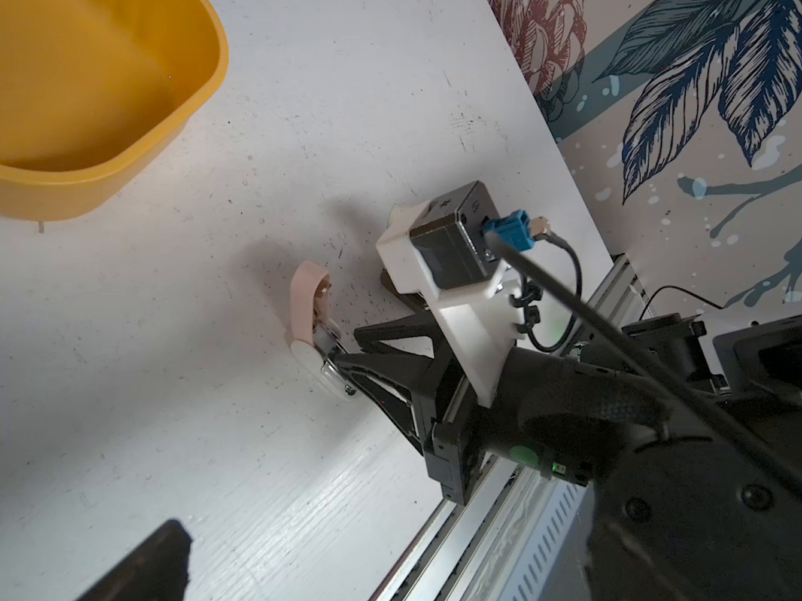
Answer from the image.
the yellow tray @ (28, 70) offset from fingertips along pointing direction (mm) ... 205
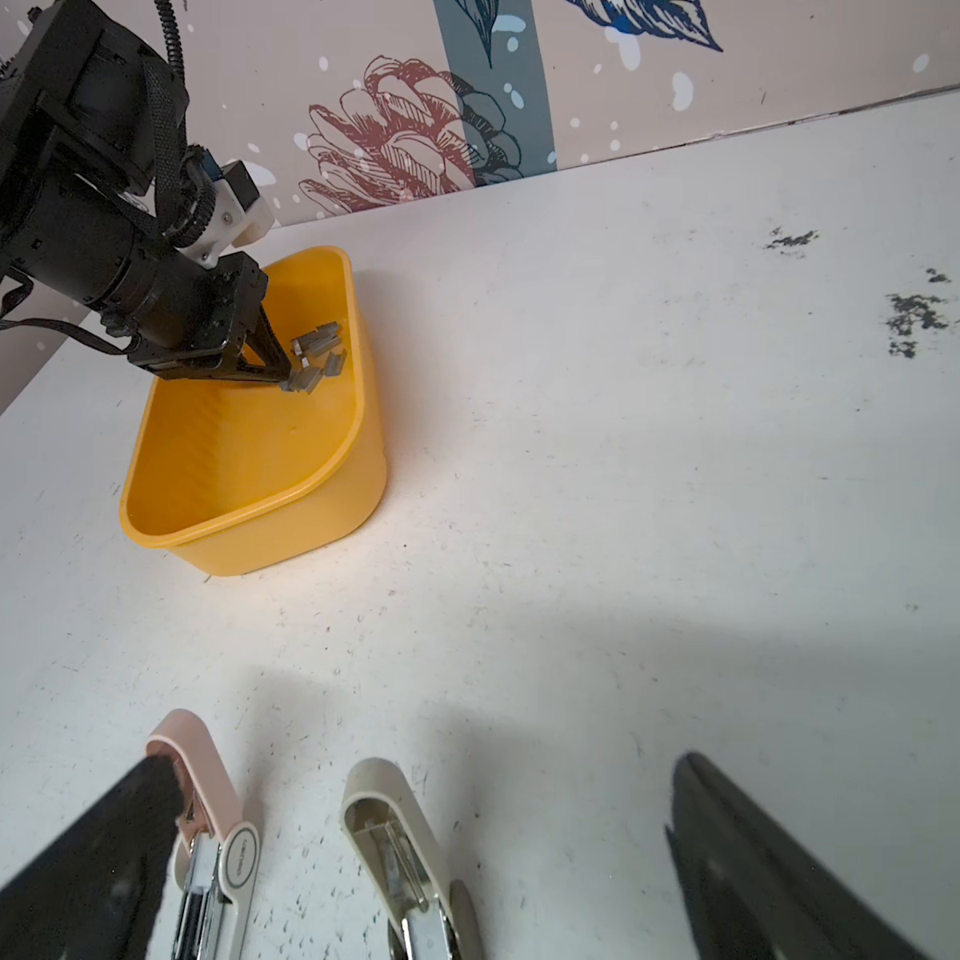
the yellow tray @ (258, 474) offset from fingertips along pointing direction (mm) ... 294
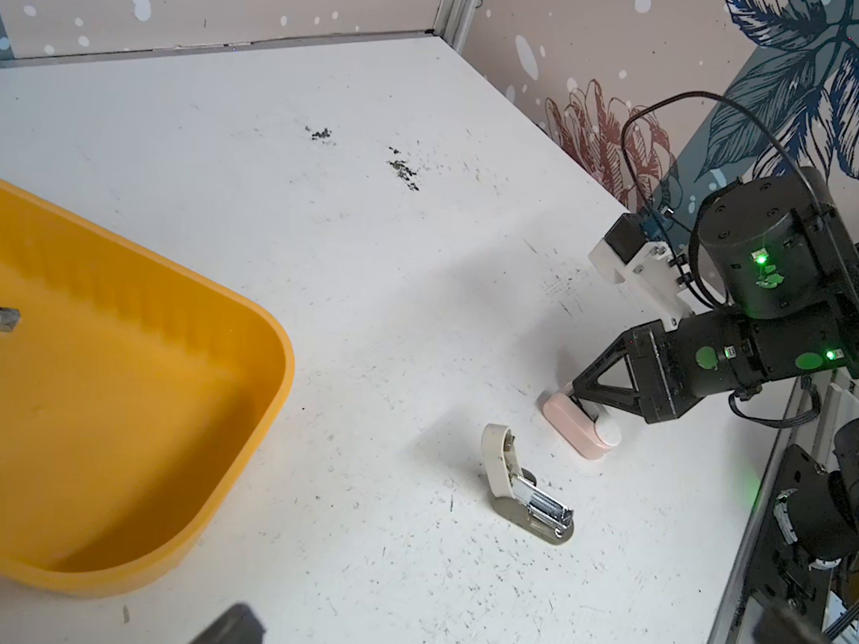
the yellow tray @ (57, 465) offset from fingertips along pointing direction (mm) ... 161
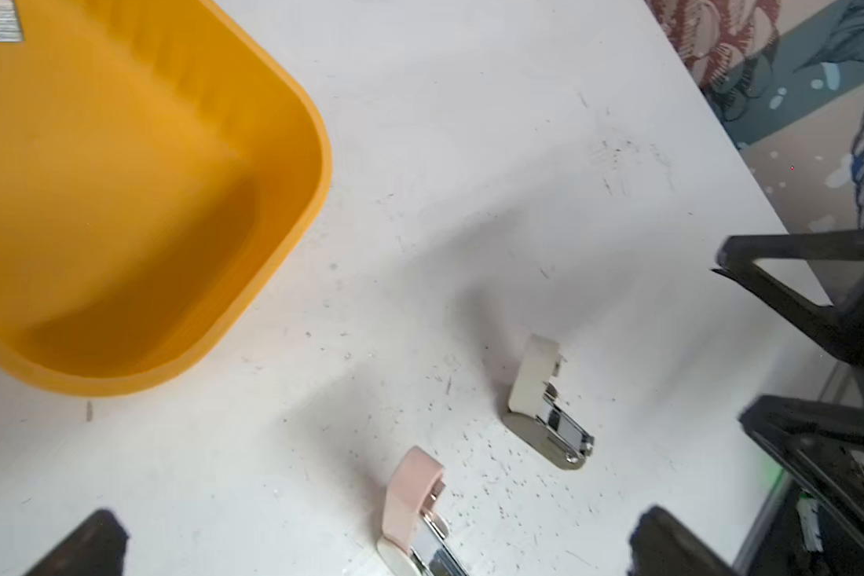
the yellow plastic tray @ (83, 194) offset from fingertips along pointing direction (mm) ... 177
